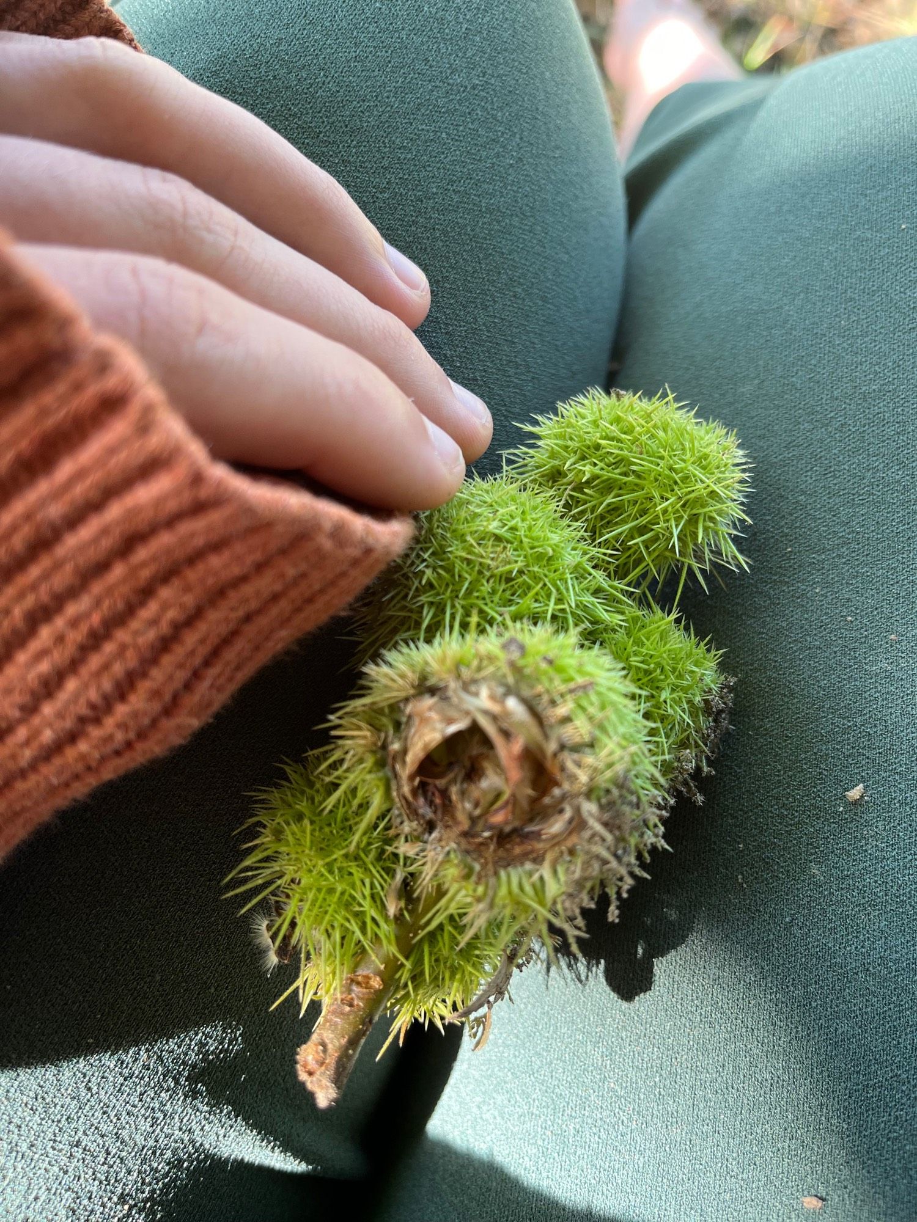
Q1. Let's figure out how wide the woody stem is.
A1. 6 millimetres

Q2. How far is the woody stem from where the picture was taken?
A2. 111 millimetres

